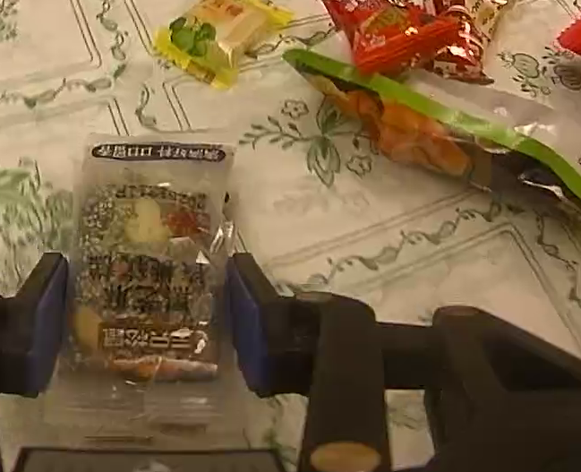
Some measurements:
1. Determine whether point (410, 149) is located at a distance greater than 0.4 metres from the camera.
No
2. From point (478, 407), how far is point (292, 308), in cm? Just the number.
4.1
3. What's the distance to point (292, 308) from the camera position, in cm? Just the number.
11.0
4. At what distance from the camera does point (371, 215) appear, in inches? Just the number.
7.9
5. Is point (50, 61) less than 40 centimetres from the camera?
Yes
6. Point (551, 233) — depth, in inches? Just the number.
8.1
